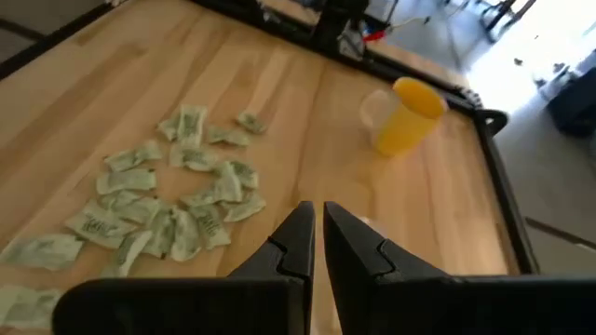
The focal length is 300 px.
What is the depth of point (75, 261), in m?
0.267
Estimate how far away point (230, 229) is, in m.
0.333
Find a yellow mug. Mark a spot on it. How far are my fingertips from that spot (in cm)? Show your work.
Where the fingertips would meet: at (326, 218), depth ~ 10.9 cm
Yellow mug: at (400, 113), depth ~ 41.7 cm
Ahead = object depth - fingertip depth = 41.7 - 10.9 = 30.8 cm
Right of the fingertips ~ 13.3 cm
Down from the fingertips ~ -9.3 cm
Total distance = sqrt(ahead**2 + right**2 + down**2) = sqrt(30.8**2 + 13.3**2 + (-9.3)**2) = 34.8 cm
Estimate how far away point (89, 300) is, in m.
0.034
